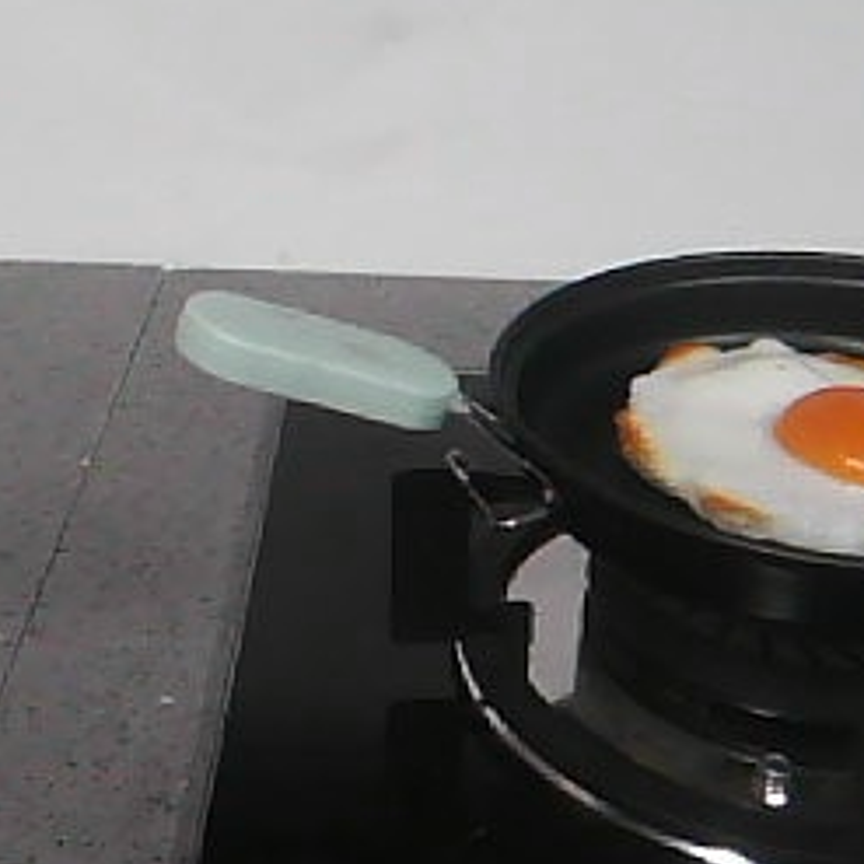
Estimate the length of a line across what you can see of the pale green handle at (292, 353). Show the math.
True size: about 6.4 cm
Edges: (181, 324), (458, 397)
Apparent size = sqrt((458 - 181)^2 + (397 - 324)^2) = 286 px
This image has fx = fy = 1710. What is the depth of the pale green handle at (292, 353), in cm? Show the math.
Distance from the camera = focal length * true size / apparent size = 1710 * 6.4 / 286 = 38.3 cm
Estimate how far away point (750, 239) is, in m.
0.697
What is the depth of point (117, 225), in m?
0.715
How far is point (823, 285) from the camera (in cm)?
48.7
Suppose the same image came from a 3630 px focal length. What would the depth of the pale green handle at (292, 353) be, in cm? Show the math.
Distance from the camera = focal length * true size / apparent size = 3630 * 6.4 / 286 = 81.2 cm
